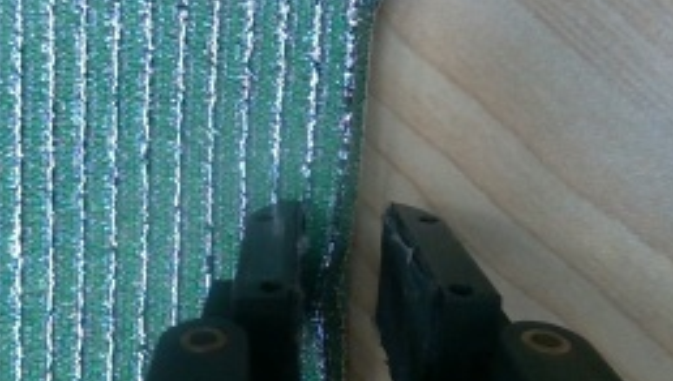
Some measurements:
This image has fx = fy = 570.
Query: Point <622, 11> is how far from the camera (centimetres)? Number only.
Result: 11.3
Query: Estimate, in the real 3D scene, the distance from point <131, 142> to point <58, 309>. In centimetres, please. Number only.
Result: 3.7
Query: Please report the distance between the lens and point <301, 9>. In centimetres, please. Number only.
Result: 9.7
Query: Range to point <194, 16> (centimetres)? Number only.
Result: 9.8
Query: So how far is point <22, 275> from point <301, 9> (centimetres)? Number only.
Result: 7.4
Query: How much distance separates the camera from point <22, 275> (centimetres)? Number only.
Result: 10.6
